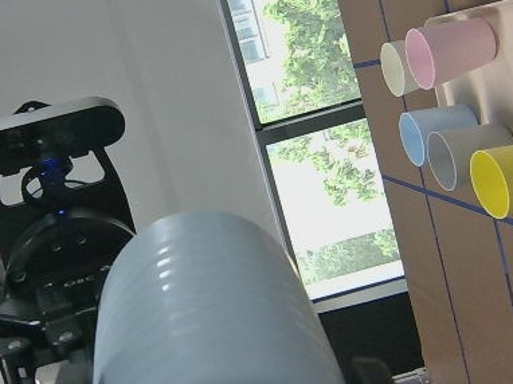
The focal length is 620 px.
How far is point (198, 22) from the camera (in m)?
2.192
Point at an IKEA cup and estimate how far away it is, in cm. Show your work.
Location: (418, 125)
Endpoints: (402, 146), (459, 103)
Span in the image = √((459 − 402)² + (146 − 103)²) = 71 px
Physical span ≈ 9.8 cm
Distance from the camera = focal length × physical span / span in the image = 620 × 9.8 / 71 = 85.6 cm
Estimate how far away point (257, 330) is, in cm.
12.4
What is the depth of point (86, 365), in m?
0.156
